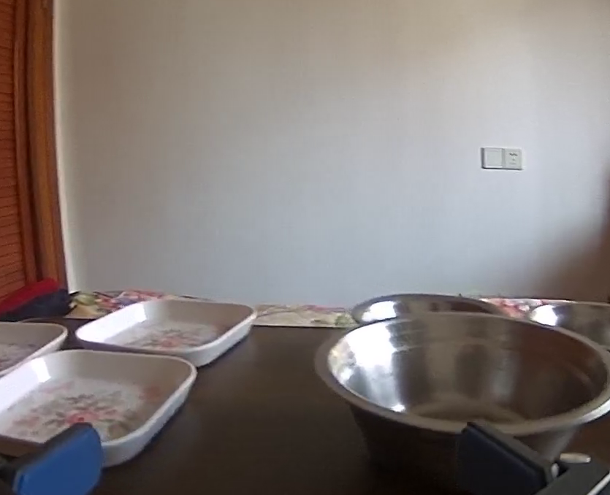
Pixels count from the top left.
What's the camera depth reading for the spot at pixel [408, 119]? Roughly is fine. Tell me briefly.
From the viewpoint of this photo, the spot at pixel [408, 119] is 2.2 metres away.
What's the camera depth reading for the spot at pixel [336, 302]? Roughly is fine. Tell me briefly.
From the viewpoint of this photo, the spot at pixel [336, 302] is 2.3 metres away.
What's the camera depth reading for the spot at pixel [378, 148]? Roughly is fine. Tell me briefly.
From the viewpoint of this photo, the spot at pixel [378, 148] is 2.2 metres away.
